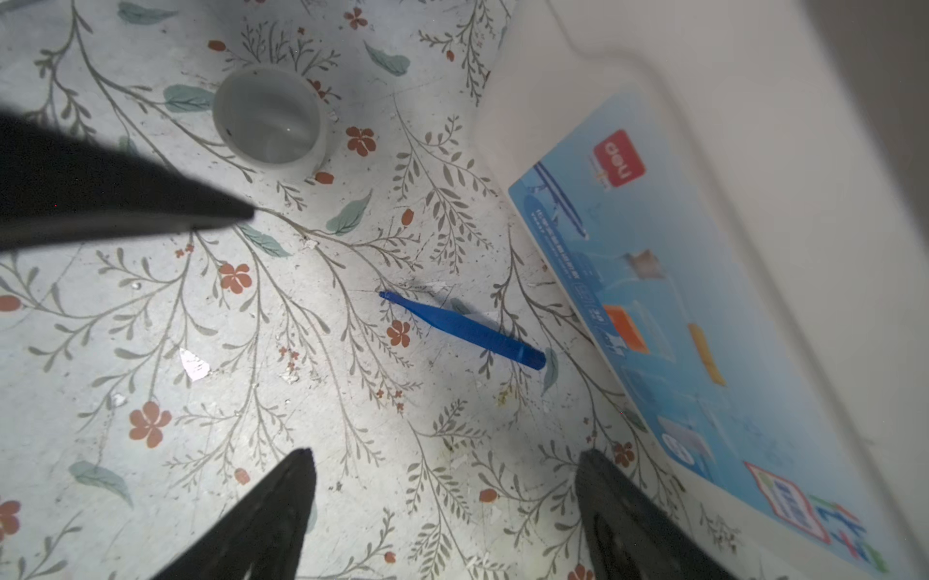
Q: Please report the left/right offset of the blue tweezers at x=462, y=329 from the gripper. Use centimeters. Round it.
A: 1 cm to the right or so.
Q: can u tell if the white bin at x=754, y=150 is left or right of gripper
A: That's right.
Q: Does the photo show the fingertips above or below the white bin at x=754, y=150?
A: The fingertips appear below the white bin at x=754, y=150 in the photo.
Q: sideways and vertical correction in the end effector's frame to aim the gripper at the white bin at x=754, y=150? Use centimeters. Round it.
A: Move 7 cm to the right and 8 cm up.
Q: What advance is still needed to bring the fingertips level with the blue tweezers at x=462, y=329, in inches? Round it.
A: Around 3 in forward.
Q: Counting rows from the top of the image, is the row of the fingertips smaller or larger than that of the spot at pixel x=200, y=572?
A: The row number is smaller for the fingertips.
